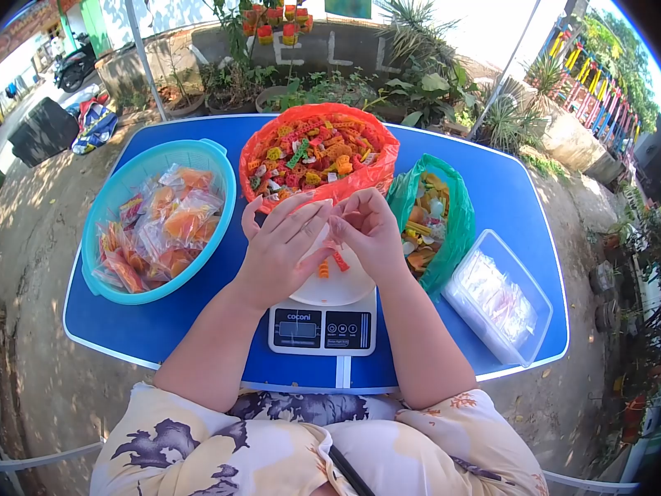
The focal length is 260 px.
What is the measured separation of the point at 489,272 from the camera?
1.386ft

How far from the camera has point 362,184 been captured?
1.297ft

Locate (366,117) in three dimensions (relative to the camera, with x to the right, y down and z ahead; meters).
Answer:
(0.075, -0.266, 0.467)

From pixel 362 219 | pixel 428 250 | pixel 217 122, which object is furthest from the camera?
pixel 217 122

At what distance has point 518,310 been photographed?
1.220 ft

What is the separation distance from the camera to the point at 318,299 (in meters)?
0.355

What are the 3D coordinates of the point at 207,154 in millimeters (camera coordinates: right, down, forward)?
(-221, -173, 401)

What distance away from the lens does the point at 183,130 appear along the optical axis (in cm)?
57.3

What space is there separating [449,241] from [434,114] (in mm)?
1451

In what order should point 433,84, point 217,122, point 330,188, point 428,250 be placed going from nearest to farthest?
point 330,188, point 428,250, point 217,122, point 433,84

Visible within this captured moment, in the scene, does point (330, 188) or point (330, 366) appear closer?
point (330, 366)

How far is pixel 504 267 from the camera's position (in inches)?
16.84

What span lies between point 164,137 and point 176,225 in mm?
450

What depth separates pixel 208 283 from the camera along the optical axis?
361mm

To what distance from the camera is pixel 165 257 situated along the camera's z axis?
1.023 feet

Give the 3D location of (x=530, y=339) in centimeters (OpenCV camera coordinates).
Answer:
(39.3, 17.0, 35.7)

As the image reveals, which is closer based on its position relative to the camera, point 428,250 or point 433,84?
point 428,250

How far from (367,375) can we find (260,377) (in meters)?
0.161

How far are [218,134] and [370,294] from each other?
60.4 centimetres

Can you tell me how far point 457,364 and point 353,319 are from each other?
16.8 cm

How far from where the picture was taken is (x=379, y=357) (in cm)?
35.6

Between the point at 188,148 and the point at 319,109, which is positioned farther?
the point at 319,109

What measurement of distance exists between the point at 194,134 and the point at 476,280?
77.0 centimetres
